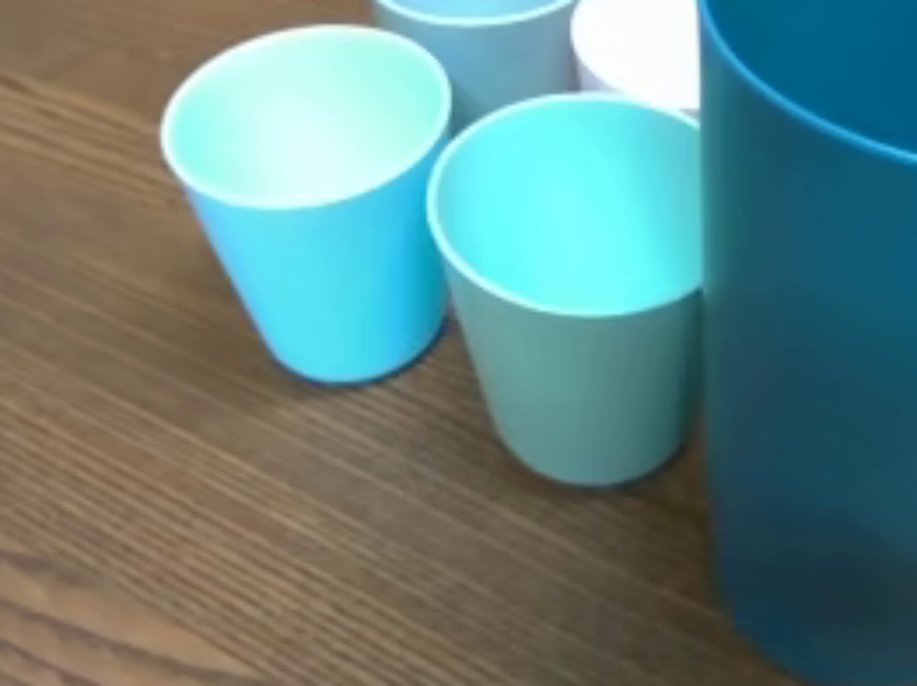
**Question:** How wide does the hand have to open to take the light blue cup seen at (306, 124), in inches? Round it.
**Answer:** Around 2in.

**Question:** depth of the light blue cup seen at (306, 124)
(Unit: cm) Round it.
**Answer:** Around 34cm.

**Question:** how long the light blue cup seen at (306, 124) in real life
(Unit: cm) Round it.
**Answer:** Around 10cm.

